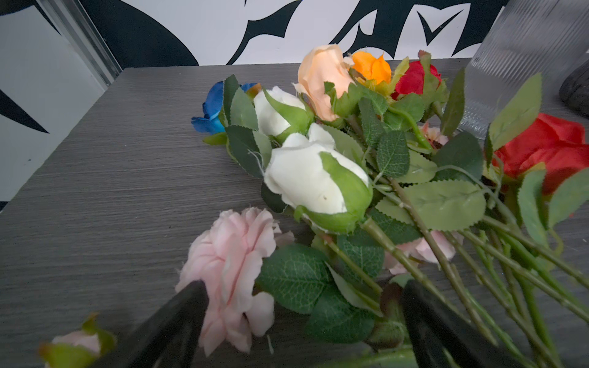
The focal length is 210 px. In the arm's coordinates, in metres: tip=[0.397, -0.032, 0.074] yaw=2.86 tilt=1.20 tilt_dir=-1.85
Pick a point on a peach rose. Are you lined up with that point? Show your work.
Peach rose: pixel (326, 65)
Spot straight below the gripper: (300, 306)
Error right in the picture ≈ 0.019 m
Error up in the picture ≈ 0.138 m
Picture right, in the arm's axes = (cos(yaw), sin(yaw)) = (cos(2.86), sin(2.86)) = (-0.961, 0.278)
Picture up, in the arm's axes = (-sin(yaw), cos(yaw)) = (-0.278, -0.961)
Move = error right × picture right + error up × picture up = 0.019 × (-0.961, 0.278) + 0.138 × (-0.278, -0.961) = (-0.057, -0.127) m
Target = tip + move = (0.397, -0.032) + (-0.057, -0.127) = (0.340, -0.159) m
Distance to move = √((-0.057)² + (-0.127)²) = 0.139 m
Lined up (within 0.02 m)? 0.139 ≥ 0.02, so no
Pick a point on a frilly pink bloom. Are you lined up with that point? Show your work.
Frilly pink bloom: pixel (228, 251)
Spot straight below the gripper: (300, 306)
Error right in the picture ≈ -0.040 m
Error up in the picture ≈ 0.022 m
Picture right, in the arm's axes = (cos(yaw), sin(yaw)) = (cos(2.86), sin(2.86)) = (-0.961, 0.278)
Picture up, in the arm's axes = (-sin(yaw), cos(yaw)) = (-0.278, -0.961)
Move = error right × picture right + error up × picture up = -0.040 × (-0.961, 0.278) + 0.022 × (-0.278, -0.961) = (0.032, -0.032) m
Target = tip + move = (0.397, -0.032) + (0.032, -0.032) = (0.429, -0.064) m
Distance to move = √(0.032² + (-0.032)²) = 0.045 m
Lined up (within 0.02 m)? 0.045 ≥ 0.02, so no
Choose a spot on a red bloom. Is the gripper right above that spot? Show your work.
Red bloom: pixel (532, 146)
Spot straight below the gripper: (300, 306)
Error right in the picture ≈ 0.187 m
Error up in the picture ≈ 0.100 m
Picture right, in the arm's axes = (cos(yaw), sin(yaw)) = (cos(2.86), sin(2.86)) = (-0.961, 0.278)
Picture up, in the arm's axes = (-sin(yaw), cos(yaw)) = (-0.278, -0.961)
Move = error right × picture right + error up × picture up = 0.187 × (-0.961, 0.278) + 0.100 × (-0.278, -0.961) = (-0.208, -0.044) m
Target = tip + move = (0.397, -0.032) + (-0.208, -0.044) = (0.189, -0.076) m
Distance to move = √((-0.208)² + (-0.044)²) = 0.213 m
Lined up (within 0.02 m)? 0.213 ≥ 0.02, so no
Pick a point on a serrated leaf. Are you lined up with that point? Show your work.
Serrated leaf: pixel (518, 114)
Spot straight below the gripper: (300, 306)
Error right in the picture ≈ 0.172 m
Error up in the picture ≈ 0.114 m
Picture right, in the arm's axes = (cos(yaw), sin(yaw)) = (cos(2.86), sin(2.86)) = (-0.961, 0.278)
Picture up, in the arm's axes = (-sin(yaw), cos(yaw)) = (-0.278, -0.961)
Move = error right × picture right + error up × picture up = 0.172 × (-0.961, 0.278) + 0.114 × (-0.278, -0.961) = (-0.197, -0.062) m
Target = tip + move = (0.397, -0.032) + (-0.197, -0.062) = (0.200, -0.094) m
Distance to move = √((-0.197)² + (-0.062)²) = 0.207 m
Lined up (within 0.02 m)? 0.207 ≥ 0.02, so no
